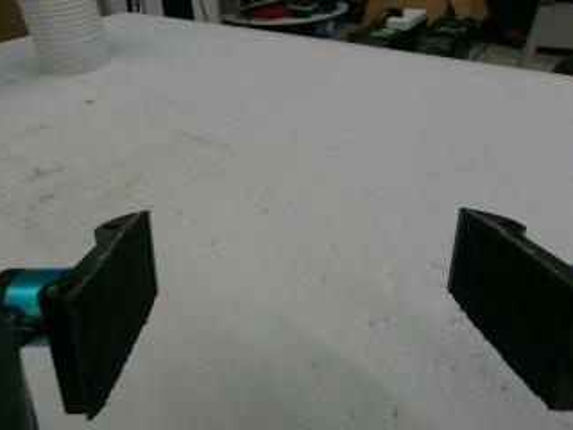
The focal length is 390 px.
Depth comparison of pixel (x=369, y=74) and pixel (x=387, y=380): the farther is pixel (x=369, y=74).
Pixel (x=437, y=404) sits 12.6 centimeters from the camera.
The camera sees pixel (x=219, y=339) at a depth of 14.5 centimeters.
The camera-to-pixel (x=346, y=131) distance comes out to 26.8 centimeters.
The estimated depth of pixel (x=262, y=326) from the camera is 14.9 centimeters.
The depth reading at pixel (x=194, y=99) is 32.0 centimeters.
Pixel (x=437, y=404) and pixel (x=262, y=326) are 6.4 centimeters apart.
